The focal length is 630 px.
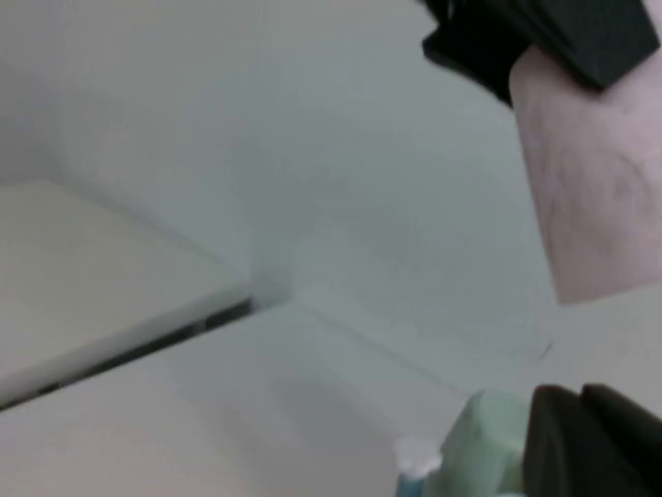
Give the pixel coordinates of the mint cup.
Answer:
(481, 445)

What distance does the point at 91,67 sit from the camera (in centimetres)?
101.8

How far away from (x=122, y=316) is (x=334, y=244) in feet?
0.906

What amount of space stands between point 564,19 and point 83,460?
52.7 cm

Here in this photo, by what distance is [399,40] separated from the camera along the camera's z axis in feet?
2.097

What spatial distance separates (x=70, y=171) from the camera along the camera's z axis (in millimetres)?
1170

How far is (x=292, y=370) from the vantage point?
0.689 metres

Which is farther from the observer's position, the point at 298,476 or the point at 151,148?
the point at 151,148

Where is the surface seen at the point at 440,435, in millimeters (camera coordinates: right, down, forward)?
(108, 168, 611)

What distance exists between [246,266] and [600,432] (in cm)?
83.7

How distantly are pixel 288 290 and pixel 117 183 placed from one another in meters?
0.402

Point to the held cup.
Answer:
(590, 197)

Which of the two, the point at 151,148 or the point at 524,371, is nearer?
the point at 524,371

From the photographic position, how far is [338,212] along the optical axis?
0.769 m

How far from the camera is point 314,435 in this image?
23.55 inches

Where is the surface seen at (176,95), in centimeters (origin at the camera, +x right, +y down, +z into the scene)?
(-21.7, -23.6, 89.7)

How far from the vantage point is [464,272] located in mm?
682

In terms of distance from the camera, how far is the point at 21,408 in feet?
2.009

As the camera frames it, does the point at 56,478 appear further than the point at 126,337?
No
